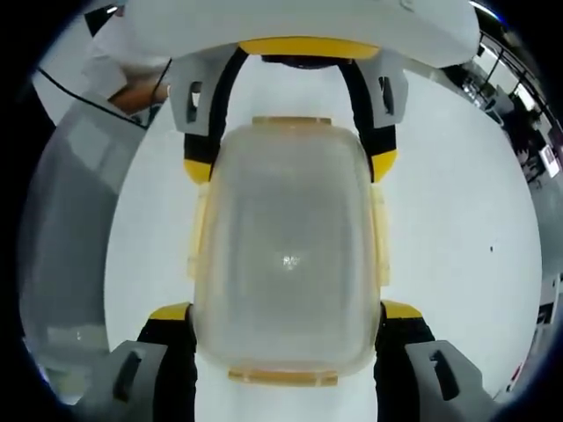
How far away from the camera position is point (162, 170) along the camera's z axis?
20.9cm

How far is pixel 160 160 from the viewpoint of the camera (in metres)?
0.21

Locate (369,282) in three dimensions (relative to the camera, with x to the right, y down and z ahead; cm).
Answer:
(6.2, 4.8, 12.1)

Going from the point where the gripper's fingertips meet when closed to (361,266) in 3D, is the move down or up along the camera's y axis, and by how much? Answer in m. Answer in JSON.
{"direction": "up", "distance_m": 0.019}

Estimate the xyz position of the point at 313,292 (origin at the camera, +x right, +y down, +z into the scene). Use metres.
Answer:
(0.020, 0.052, 0.121)

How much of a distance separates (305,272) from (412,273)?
0.12 m

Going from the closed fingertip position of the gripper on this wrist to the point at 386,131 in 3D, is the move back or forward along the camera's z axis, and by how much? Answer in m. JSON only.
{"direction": "back", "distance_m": 0.031}

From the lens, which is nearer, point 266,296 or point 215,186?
point 266,296

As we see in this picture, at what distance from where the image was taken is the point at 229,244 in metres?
0.14

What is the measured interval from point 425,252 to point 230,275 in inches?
7.88

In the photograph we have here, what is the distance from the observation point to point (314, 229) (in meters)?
0.14

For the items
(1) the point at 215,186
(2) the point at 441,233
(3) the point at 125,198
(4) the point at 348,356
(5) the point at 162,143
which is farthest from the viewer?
(5) the point at 162,143

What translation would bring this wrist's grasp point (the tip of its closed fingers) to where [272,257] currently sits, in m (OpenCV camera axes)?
(-0.020, -0.027, 0.004)

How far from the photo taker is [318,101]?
0.793 ft

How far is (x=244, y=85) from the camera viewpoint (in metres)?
0.27

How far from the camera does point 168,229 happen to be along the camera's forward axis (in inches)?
7.14

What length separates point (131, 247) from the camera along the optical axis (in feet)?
0.57

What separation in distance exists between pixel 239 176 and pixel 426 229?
209mm

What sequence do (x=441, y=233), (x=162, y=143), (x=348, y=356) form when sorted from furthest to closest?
1. (x=162, y=143)
2. (x=441, y=233)
3. (x=348, y=356)

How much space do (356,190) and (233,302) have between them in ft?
0.42

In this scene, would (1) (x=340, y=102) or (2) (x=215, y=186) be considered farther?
(1) (x=340, y=102)

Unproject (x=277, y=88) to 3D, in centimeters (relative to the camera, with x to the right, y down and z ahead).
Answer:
(-1.2, -21.5, 25.7)

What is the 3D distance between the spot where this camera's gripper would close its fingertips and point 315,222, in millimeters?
54

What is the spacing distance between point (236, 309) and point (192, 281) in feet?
0.25

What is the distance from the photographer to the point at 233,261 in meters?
0.13

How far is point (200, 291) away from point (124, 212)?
0.19 meters

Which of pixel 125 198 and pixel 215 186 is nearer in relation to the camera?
pixel 215 186
